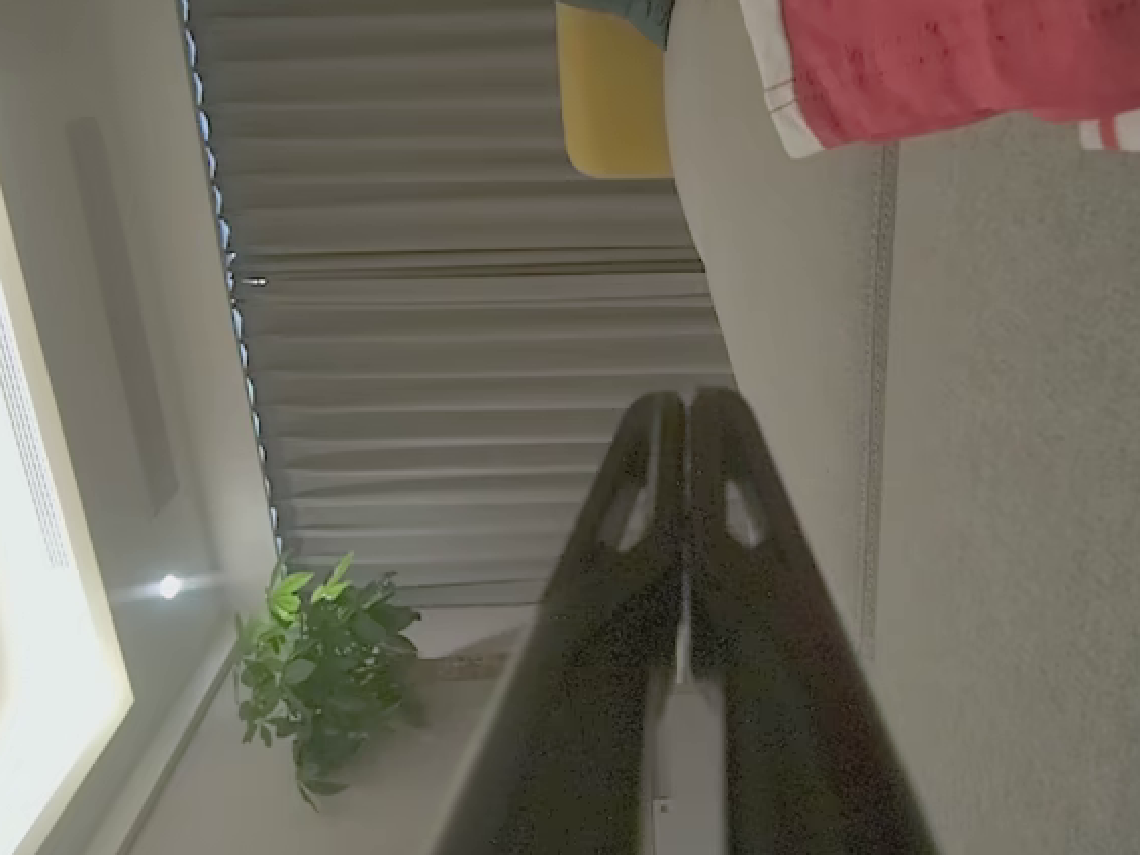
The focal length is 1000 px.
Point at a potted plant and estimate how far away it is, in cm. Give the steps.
Location: (322, 653)
Opposite edges: (267, 598), (383, 730)
Span in pixels = √((383 - 267)² + (730 - 598)²) = 176 px
Physical span ≈ 65.0 cm
Distance = focal length · physical span / span in pixels = 1000 · 65.0 / 176 = 369.3 cm
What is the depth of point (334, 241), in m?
3.96
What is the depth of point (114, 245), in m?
3.65
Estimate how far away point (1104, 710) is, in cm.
23.6
